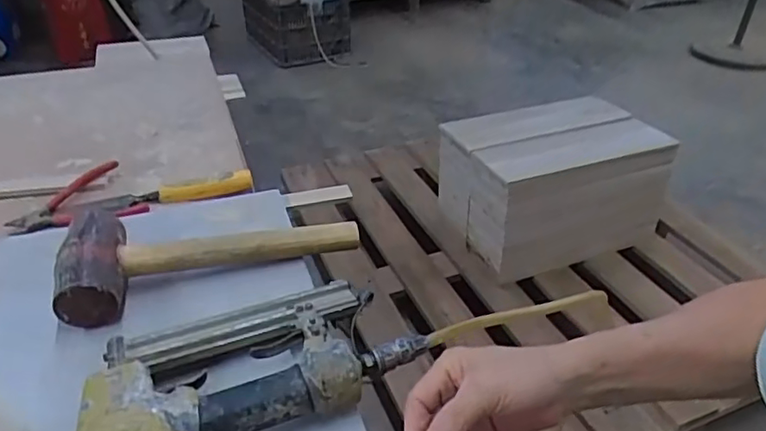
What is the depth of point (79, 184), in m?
0.67
